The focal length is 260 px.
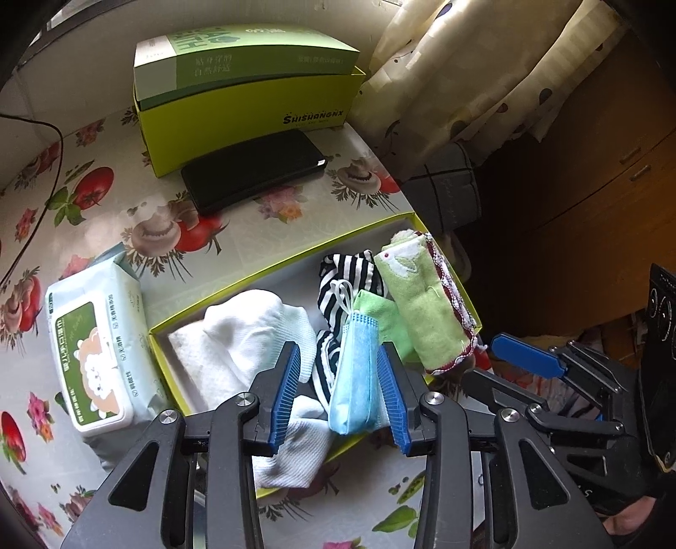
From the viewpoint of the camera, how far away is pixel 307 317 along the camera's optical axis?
0.686 feet

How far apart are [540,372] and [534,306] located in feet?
2.86

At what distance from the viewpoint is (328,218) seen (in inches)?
10.93

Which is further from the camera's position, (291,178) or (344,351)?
(291,178)

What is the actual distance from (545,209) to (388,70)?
68.8cm

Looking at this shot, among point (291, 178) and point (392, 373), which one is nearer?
point (392, 373)

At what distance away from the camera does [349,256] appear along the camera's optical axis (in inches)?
8.88

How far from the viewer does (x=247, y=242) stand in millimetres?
240

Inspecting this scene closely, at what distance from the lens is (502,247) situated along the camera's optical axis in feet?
2.64

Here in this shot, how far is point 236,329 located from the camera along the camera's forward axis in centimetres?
16.8

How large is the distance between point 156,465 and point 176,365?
144 millimetres

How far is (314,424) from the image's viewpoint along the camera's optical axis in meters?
0.16

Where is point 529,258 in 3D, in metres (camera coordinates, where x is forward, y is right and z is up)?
(0.727, 0.679, 0.088)

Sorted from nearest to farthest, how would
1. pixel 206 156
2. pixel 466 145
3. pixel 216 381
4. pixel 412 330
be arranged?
pixel 216 381 → pixel 412 330 → pixel 206 156 → pixel 466 145

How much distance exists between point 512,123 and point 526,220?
335mm

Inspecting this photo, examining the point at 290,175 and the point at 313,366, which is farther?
the point at 290,175

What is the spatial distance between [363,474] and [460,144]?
0.79m

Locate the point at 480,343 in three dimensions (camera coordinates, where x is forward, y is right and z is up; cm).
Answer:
(27.9, 17.7, -7.4)

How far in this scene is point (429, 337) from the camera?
194 millimetres

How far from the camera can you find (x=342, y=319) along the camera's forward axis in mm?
212

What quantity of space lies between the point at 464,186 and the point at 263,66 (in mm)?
605

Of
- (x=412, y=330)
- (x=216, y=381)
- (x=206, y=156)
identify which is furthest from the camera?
(x=206, y=156)

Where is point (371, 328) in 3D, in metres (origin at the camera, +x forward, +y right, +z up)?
(0.185, 0.025, -0.033)
